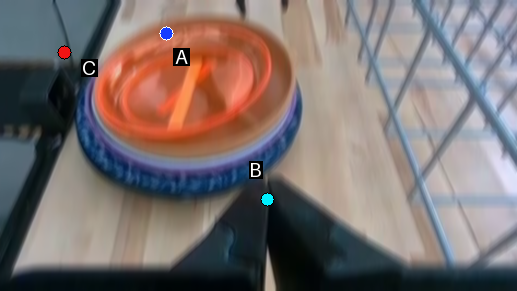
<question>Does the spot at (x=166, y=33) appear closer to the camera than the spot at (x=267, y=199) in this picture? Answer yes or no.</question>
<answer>no</answer>
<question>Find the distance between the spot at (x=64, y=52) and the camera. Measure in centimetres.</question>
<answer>171.9</answer>
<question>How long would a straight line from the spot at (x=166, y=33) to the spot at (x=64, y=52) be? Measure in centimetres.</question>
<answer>164.6</answer>
